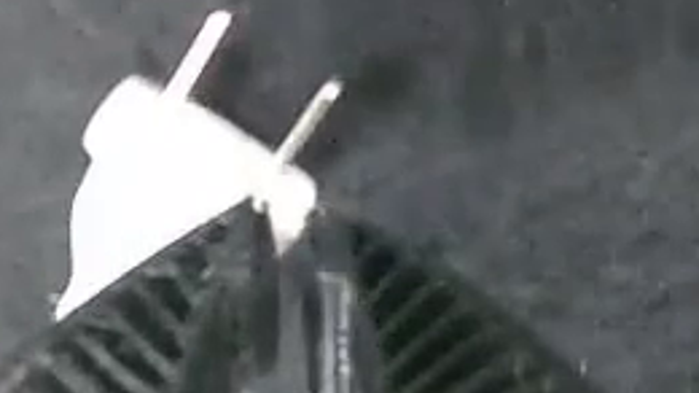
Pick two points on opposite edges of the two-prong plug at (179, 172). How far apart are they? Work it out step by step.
Real size ≈ 2.6 cm
Edge pixels: (85, 152), (315, 203)
Size in pixels = √((315 - 85)² + (203 - 152)²) = 236 px
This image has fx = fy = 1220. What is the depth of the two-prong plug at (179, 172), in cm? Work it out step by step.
Distance = focal length · real size / size in pixels = 1220 · 2.6 / 236 = 13.4 cm
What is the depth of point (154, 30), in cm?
12.7
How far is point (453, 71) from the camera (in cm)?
12.5
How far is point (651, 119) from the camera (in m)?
0.126
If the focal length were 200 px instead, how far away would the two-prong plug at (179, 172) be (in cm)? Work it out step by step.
Distance = focal length · real size / size in pixels = 200 · 2.6 / 236 = 2.2 cm
